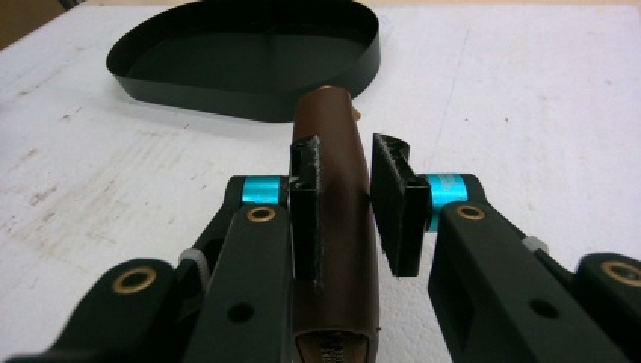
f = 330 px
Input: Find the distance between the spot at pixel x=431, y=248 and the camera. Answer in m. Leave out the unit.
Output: 0.176
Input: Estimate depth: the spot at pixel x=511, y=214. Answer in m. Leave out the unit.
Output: 0.180
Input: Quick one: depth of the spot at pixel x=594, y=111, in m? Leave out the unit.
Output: 0.213
